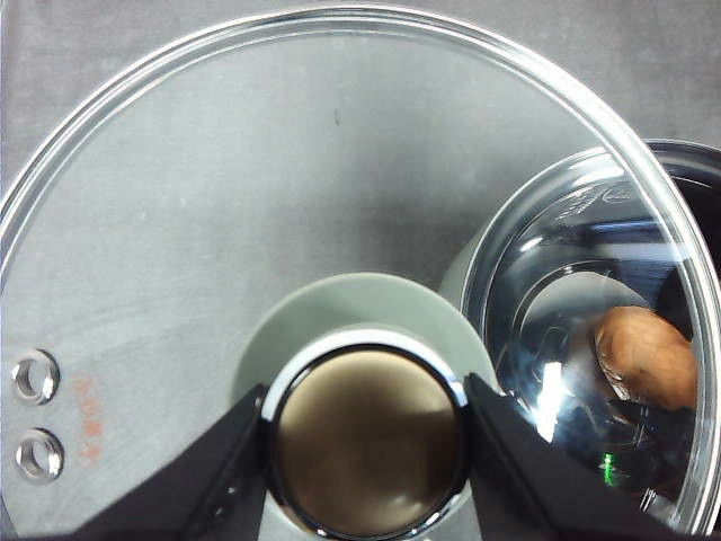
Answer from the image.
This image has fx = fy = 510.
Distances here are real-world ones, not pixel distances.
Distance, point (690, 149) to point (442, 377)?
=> about 28.5 cm
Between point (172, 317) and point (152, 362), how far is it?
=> about 3.9 cm
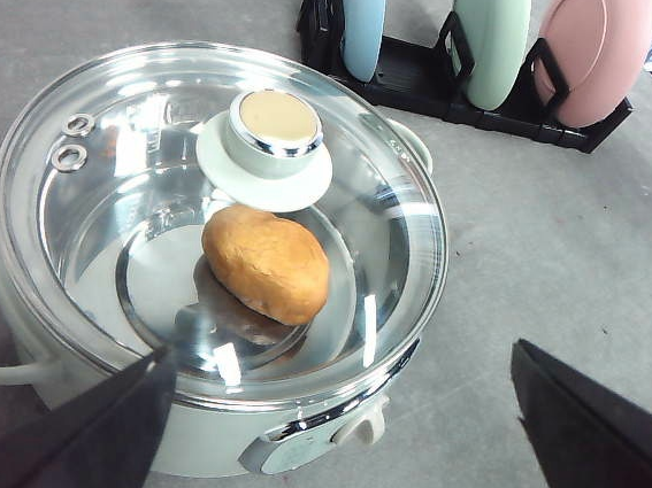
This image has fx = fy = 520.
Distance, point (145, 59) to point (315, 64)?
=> about 27.7 cm
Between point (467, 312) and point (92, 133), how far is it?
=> about 33.6 cm
